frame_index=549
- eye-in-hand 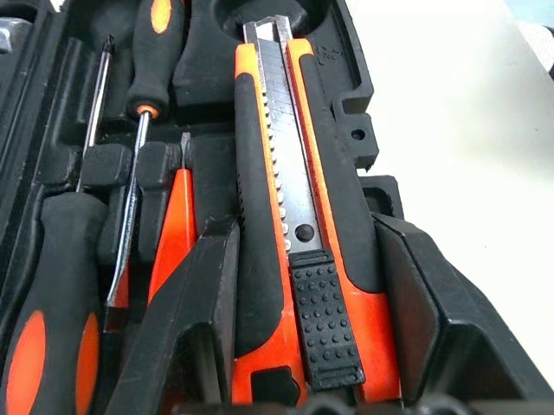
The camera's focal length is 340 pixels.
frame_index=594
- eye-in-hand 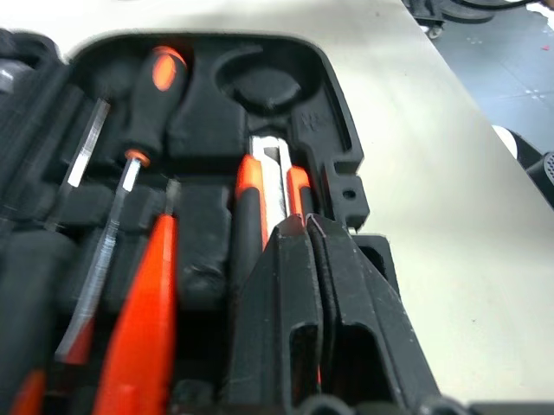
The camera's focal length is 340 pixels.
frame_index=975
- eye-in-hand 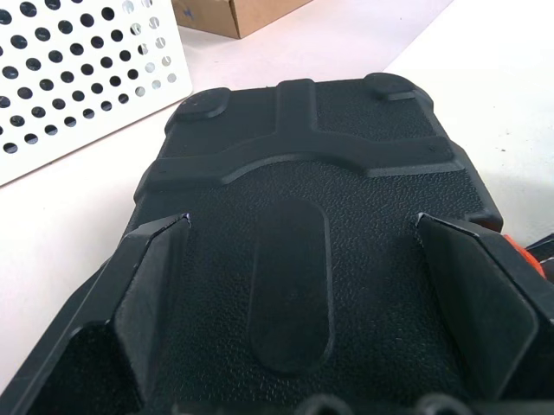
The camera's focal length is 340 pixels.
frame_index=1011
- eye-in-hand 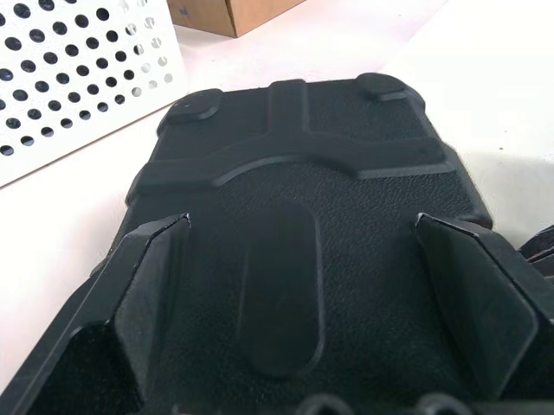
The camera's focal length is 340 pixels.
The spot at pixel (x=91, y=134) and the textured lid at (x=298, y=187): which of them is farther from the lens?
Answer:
The spot at pixel (x=91, y=134), it's more distant.
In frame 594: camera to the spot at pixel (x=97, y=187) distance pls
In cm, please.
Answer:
The depth is 13.3 cm.
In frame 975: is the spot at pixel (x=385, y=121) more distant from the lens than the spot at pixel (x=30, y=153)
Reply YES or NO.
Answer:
NO
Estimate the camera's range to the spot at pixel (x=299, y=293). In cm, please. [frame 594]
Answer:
Looks like 6.2 cm.
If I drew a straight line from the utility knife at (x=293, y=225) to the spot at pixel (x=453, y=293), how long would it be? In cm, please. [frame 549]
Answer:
I'd say 4.9 cm.
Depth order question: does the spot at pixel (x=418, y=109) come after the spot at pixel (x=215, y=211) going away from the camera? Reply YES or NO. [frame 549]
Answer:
YES
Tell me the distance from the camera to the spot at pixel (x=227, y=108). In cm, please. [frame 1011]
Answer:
The depth is 16.1 cm.
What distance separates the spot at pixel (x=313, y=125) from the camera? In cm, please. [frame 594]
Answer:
The spot at pixel (x=313, y=125) sits about 15.8 cm away.
